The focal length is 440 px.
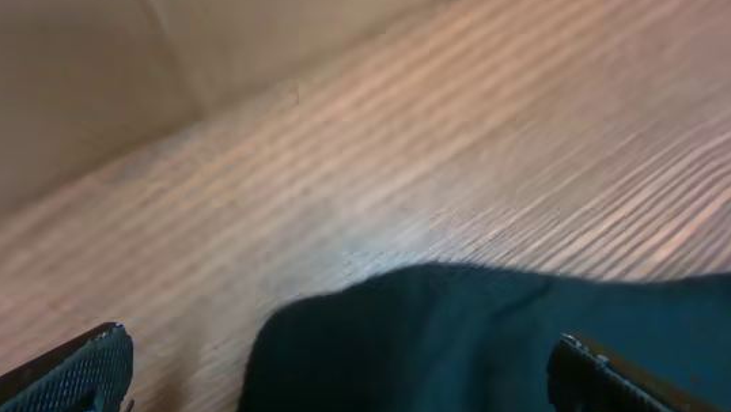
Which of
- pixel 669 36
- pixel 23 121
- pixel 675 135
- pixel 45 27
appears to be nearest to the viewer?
pixel 45 27

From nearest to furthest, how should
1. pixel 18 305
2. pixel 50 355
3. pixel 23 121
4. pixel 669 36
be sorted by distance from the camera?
pixel 50 355 < pixel 23 121 < pixel 18 305 < pixel 669 36

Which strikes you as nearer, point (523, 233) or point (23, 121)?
point (23, 121)

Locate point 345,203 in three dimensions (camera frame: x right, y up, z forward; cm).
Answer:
(-0.8, 0.1, 18.5)

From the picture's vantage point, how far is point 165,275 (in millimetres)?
172

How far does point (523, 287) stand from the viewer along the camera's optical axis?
0.572 ft

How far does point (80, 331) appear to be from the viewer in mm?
163

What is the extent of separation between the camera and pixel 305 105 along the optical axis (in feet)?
0.664

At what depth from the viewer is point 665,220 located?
18.7 cm

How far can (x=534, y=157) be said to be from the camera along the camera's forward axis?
0.196 metres

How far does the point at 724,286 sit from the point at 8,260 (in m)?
0.284

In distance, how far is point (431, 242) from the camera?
0.180 meters

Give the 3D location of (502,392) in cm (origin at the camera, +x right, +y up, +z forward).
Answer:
(4.8, -6.6, 16.0)

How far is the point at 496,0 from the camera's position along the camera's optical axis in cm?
22.8

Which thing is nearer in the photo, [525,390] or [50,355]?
[50,355]

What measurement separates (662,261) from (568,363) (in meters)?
0.117

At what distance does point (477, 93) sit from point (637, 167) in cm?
7.6

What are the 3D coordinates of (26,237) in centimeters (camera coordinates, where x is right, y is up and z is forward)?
(-14.1, -1.3, 17.6)

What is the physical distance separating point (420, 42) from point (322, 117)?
2.52 inches

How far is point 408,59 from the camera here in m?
0.213

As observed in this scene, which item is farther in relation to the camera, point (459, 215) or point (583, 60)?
point (583, 60)

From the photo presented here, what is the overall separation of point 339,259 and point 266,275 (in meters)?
0.029

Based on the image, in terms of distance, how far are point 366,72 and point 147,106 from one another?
99mm
